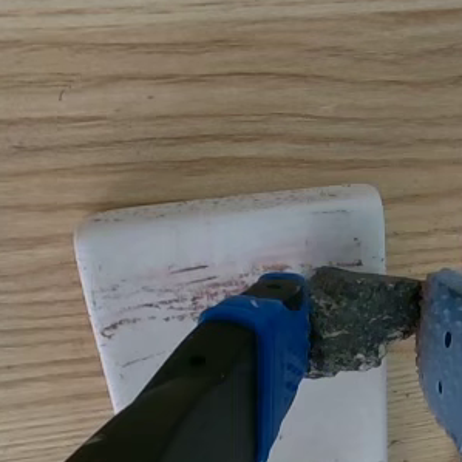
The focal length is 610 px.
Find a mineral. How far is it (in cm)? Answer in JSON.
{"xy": [351, 314], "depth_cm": 13.2}
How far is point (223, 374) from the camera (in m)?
0.096
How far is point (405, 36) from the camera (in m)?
0.117
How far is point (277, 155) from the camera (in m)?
0.123
